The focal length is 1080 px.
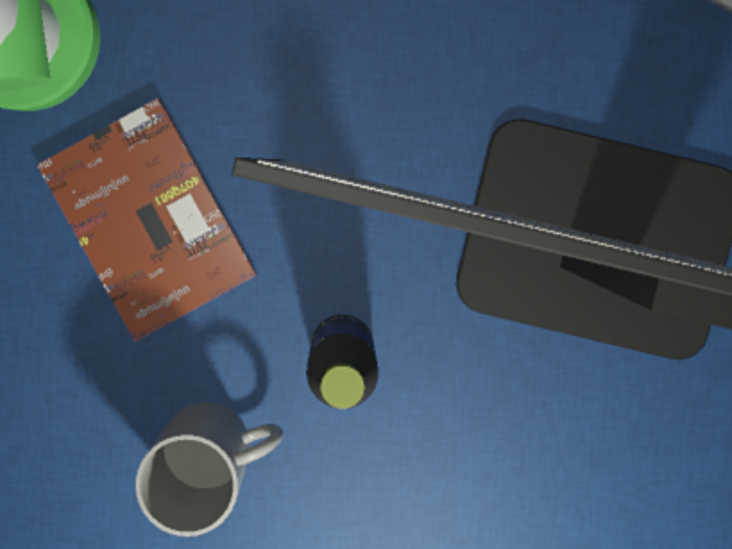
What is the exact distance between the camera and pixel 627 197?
0.92m

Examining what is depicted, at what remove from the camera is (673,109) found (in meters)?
0.92

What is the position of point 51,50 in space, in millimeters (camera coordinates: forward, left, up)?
(858, 256, 182)

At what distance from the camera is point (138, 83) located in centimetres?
90.8

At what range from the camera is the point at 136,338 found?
919 millimetres

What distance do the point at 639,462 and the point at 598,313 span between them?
5.36 inches

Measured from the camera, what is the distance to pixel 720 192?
3.015 ft

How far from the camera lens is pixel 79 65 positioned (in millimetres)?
871

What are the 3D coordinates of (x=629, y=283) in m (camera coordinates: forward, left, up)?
(0.712, -0.172, -0.005)

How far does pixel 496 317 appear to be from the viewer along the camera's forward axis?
3.044ft

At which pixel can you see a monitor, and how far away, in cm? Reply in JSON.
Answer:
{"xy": [623, 210], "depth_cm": 91.9}

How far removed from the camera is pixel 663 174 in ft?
3.01

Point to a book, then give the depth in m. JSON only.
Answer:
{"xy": [147, 219], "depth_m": 0.908}
